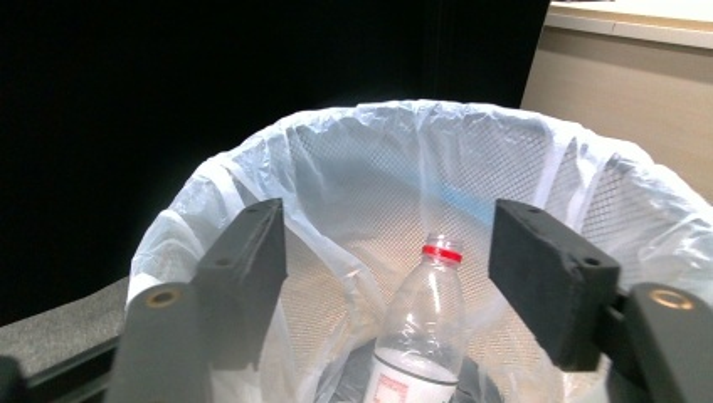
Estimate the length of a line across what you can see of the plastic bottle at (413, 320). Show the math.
True size: about 6.2 cm
Edge pixels: (386, 315), (465, 332)
Size in pixels = sqrt((465 - 386)^2 + (332 - 315)^2) = 81 px
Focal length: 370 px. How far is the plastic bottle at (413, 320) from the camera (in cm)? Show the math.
Depth = focal length * true size / size in pixels = 370 * 6.2 / 81 = 28.3 cm
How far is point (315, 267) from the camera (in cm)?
30.1
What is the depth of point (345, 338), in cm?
35.9
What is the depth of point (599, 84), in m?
1.30
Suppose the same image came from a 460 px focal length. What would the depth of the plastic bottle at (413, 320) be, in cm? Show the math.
Depth = focal length * true size / size in pixels = 460 * 6.2 / 81 = 35.2 cm
